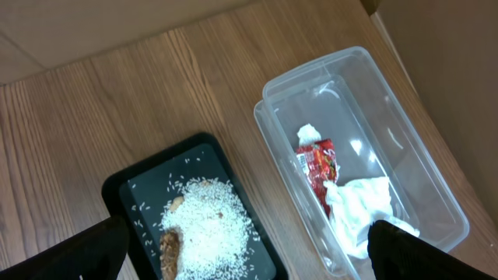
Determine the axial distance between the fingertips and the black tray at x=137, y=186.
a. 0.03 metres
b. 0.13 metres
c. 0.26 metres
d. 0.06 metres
c

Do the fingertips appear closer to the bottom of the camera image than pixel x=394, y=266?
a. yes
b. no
b

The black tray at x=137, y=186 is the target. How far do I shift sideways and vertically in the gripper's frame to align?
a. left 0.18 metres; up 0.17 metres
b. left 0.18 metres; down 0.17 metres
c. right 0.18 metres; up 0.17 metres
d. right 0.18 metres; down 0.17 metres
b

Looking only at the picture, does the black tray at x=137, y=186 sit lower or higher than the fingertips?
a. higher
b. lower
a

